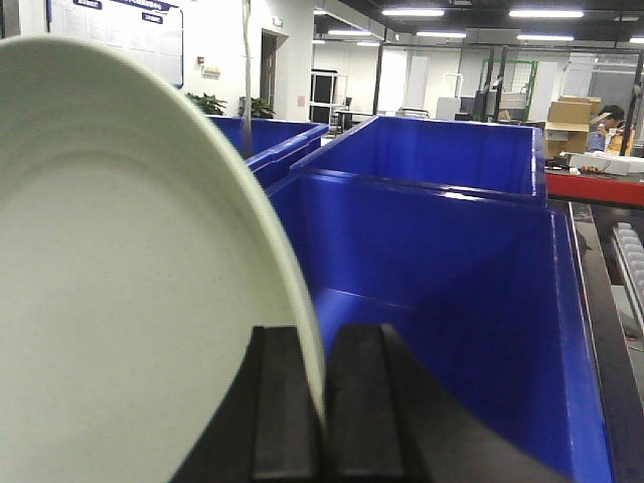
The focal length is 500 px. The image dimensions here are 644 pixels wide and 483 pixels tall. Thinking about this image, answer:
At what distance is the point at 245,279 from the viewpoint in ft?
0.492

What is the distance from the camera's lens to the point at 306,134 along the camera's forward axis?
803mm

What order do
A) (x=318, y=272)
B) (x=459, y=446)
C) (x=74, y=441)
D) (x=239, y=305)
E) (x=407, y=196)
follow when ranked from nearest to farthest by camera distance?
1. (x=459, y=446)
2. (x=239, y=305)
3. (x=74, y=441)
4. (x=407, y=196)
5. (x=318, y=272)

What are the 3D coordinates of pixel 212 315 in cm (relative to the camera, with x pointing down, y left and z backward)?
(2.9, 3.5, -15.8)

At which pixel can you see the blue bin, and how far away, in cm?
[443, 263], 64.9 cm

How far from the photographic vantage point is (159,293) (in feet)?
0.547

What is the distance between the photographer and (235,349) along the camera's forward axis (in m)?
0.154

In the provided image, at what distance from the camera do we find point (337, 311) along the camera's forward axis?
68.1 cm

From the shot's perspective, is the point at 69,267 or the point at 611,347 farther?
the point at 611,347

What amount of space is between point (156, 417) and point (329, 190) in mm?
526

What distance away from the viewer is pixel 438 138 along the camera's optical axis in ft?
3.438

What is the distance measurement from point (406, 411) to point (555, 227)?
1.697 feet

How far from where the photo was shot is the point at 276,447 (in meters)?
0.078

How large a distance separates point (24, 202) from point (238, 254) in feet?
0.294

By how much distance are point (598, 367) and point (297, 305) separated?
547 millimetres

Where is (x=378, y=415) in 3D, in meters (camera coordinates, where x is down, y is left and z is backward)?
(0.033, -0.010, -0.086)

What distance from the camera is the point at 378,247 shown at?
0.677 metres

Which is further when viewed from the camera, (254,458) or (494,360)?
(494,360)
